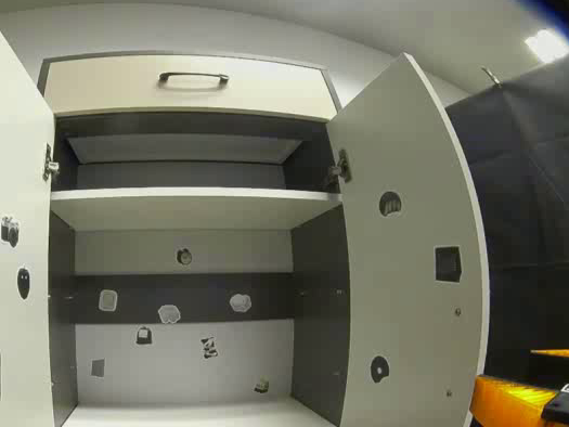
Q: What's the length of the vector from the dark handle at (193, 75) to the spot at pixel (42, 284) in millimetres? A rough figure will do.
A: 466mm.
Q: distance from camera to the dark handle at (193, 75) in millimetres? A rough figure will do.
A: 561mm.
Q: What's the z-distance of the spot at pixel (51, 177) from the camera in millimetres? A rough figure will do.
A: 436mm.
